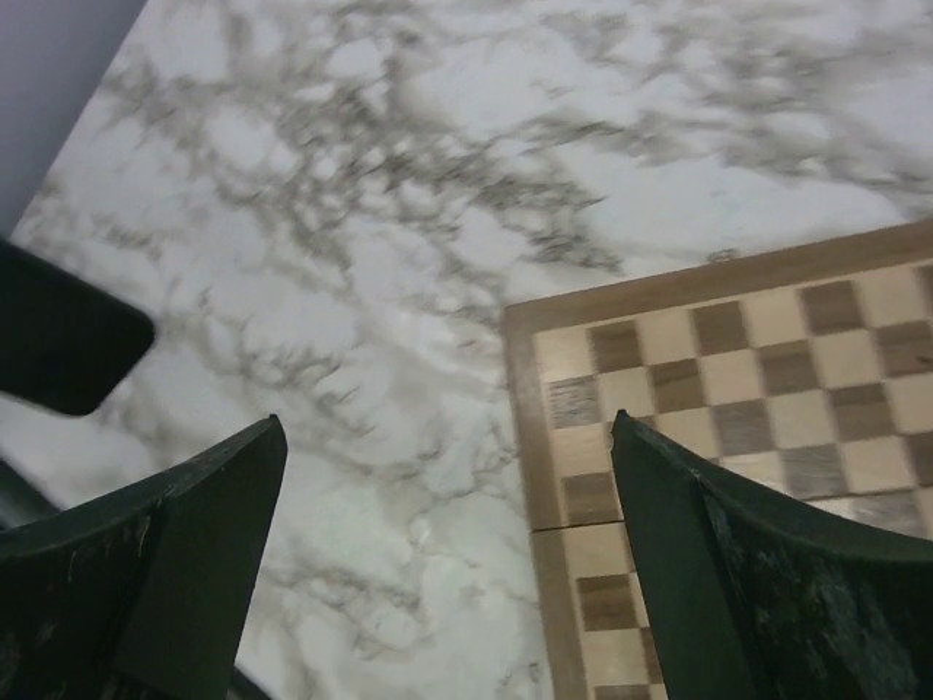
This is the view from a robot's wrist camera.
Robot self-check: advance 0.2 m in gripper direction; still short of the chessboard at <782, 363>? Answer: nope
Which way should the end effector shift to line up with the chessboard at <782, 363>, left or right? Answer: right
